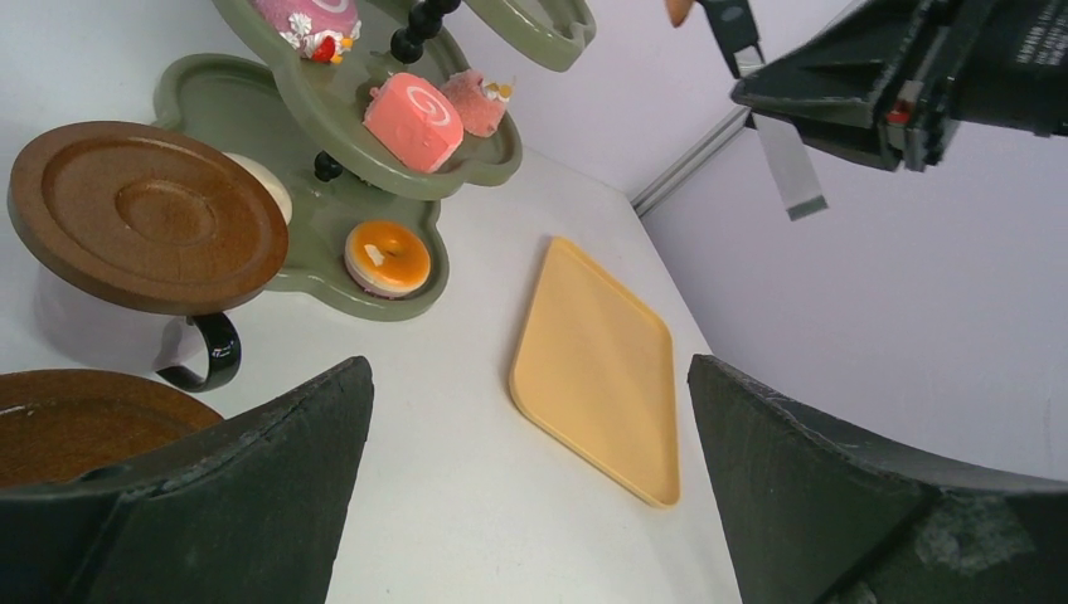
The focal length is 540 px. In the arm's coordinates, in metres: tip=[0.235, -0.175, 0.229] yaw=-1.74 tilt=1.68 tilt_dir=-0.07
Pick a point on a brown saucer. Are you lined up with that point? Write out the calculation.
Brown saucer: at (150, 220)
Spot straight below the gripper: (239, 601)
Error right in the picture ≈ -0.120 m
Error up in the picture ≈ 0.110 m
Picture right, in the arm's axes = (cos(yaw), sin(yaw)) = (cos(-1.74), sin(-1.74)) = (-0.168, -0.986)
Picture up, in the arm's axes = (-sin(yaw), cos(yaw)) = (0.986, -0.168)
Move = error right · picture right + error up · picture up = -0.120 · (-0.168, -0.986) + 0.110 · (0.986, -0.168) = (0.129, 0.100) m
Goal = tip + move = (0.235, -0.175) + (0.129, 0.100) = (0.364, -0.075) m
Distance to move = √(0.129² + 0.100²) = 0.163 m
Lined up (within 0.02 m)? 0.163 ≥ 0.02, so no
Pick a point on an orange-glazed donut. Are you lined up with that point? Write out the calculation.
Orange-glazed donut: at (387, 257)
Spot straight below the gripper: (239, 601)
Error right in the picture ≈ 0.004 m
Error up in the picture ≈ 0.247 m
Picture right, in the arm's axes = (cos(yaw), sin(yaw)) = (cos(-1.74), sin(-1.74)) = (-0.168, -0.986)
Picture up, in the arm's axes = (-sin(yaw), cos(yaw)) = (0.986, -0.168)
Move = error right · picture right + error up · picture up = 0.004 · (-0.168, -0.986) + 0.247 · (0.986, -0.168) = (0.243, -0.045) m
Goal = tip + move = (0.235, -0.175) + (0.243, -0.045) = (0.478, -0.220) m
Distance to move = √(0.243² + (-0.045)²) = 0.247 m
Lined up (within 0.02 m)? 0.247 ≥ 0.02, so no
